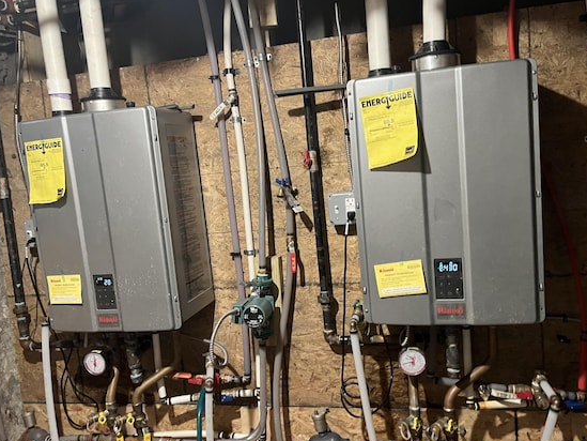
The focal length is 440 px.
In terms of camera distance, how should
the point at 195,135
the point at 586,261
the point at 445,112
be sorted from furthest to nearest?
the point at 195,135, the point at 586,261, the point at 445,112

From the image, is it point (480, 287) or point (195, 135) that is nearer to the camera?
point (480, 287)

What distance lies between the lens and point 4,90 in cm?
174

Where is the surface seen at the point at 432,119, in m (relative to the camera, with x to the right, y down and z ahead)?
(0.37, -0.27, 1.13)

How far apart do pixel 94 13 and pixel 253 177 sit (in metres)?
0.72

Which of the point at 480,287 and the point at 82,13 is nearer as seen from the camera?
the point at 480,287

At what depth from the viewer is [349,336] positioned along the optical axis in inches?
60.6

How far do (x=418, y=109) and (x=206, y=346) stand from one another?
45.3 inches

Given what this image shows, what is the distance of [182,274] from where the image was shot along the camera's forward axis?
144cm

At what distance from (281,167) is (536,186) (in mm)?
765

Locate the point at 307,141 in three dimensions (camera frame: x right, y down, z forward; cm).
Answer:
(5, -27, 149)

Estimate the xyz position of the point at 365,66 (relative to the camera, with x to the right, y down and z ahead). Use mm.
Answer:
(239, -509, 1438)

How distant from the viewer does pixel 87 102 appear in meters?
1.44

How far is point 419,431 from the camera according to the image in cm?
141

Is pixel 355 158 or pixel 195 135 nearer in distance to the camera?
pixel 355 158

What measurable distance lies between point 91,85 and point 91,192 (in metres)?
0.36

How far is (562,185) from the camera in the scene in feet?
4.43

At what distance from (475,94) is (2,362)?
200 cm

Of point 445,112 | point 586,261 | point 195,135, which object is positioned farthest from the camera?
point 195,135

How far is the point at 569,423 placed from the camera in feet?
4.69

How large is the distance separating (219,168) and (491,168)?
36.3 inches

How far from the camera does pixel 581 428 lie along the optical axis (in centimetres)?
142

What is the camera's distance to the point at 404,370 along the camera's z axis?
1359 mm
